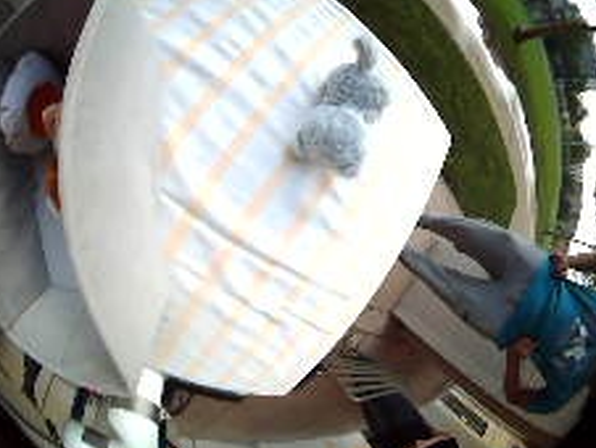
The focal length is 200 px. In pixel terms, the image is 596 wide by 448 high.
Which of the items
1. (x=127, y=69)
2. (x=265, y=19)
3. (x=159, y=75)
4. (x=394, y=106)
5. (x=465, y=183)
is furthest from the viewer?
(x=465, y=183)

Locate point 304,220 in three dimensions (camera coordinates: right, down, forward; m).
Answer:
(0.009, -0.005, 0.283)

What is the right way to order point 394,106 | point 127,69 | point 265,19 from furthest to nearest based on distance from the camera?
point 394,106 > point 265,19 > point 127,69

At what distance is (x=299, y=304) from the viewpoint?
324mm

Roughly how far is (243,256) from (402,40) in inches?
70.24

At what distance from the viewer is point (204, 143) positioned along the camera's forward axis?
0.687 ft

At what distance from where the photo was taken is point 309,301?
33.0 centimetres

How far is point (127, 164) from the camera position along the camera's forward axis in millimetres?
130

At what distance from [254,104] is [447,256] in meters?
1.79

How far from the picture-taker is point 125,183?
0.13 m

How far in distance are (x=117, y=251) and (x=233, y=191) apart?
14.8 cm

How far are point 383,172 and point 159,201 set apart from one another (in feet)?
1.09

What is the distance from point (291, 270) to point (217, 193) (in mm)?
152

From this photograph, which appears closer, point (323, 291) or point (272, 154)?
point (272, 154)

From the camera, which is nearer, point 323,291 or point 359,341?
point 323,291

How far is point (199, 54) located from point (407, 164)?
0.38m

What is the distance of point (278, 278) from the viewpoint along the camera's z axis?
0.970ft

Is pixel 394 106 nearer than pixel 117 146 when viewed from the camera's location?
No

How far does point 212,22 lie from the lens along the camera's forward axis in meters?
0.16

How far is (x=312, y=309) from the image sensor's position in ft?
1.11

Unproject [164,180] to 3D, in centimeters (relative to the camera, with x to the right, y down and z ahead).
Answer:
(-16.0, -4.6, 20.6)

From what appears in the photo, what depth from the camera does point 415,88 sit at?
28.6 centimetres

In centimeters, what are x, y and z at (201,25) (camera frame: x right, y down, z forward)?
(-12.6, -24.7, 15.4)
